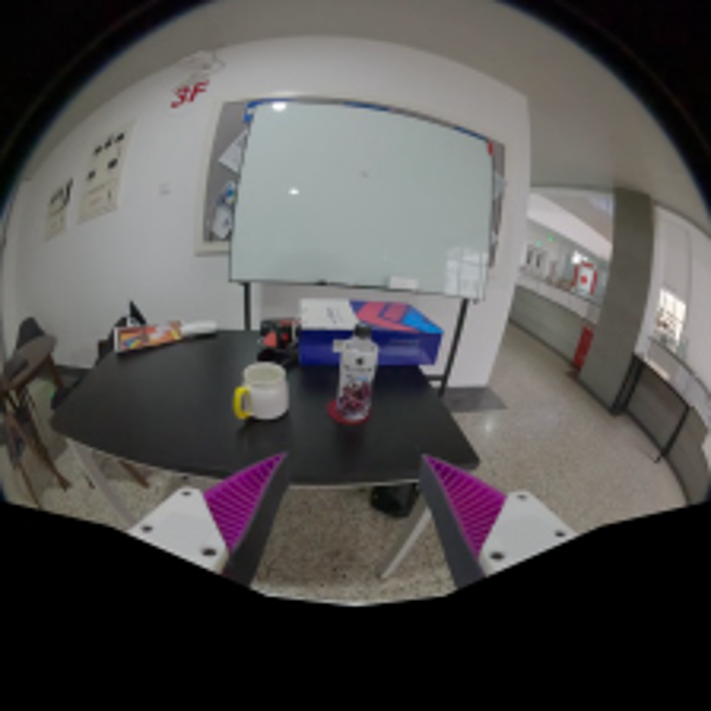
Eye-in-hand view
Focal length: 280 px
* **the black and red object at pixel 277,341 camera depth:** 75.1 centimetres
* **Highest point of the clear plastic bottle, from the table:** 17.5 centimetres
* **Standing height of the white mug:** 8.6 centimetres
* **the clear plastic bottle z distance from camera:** 47.2 centimetres
